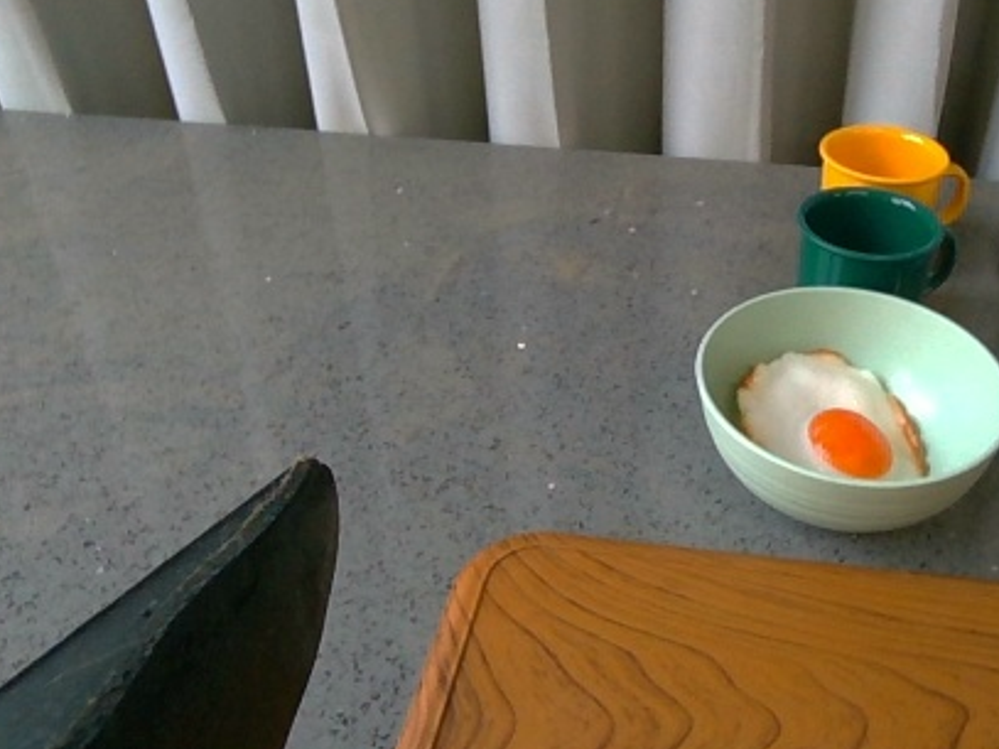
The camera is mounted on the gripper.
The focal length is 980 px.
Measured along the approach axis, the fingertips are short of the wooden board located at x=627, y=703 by 5.2 inches.
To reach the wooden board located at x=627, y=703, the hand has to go left.
